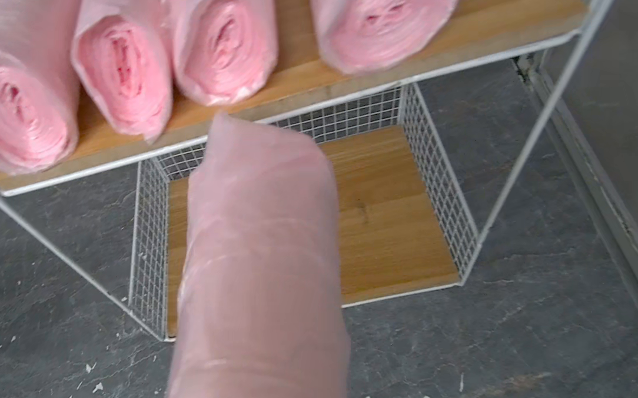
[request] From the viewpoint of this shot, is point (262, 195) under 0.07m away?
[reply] No
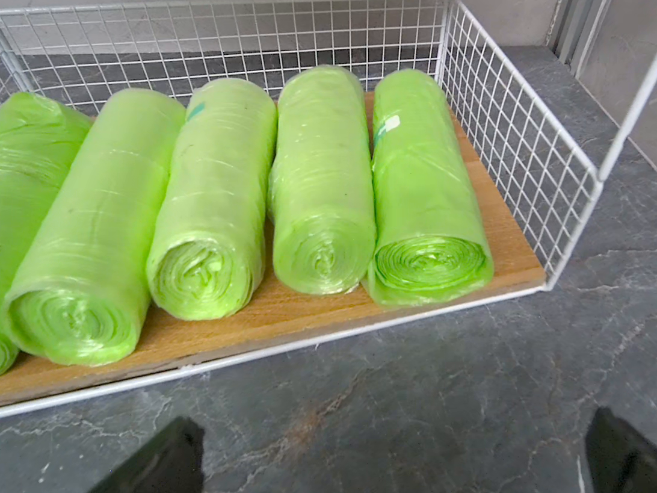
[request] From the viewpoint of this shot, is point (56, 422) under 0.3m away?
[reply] Yes
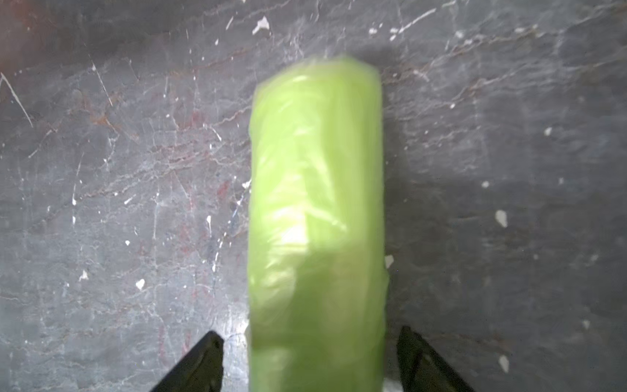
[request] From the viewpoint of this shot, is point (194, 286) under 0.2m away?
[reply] Yes
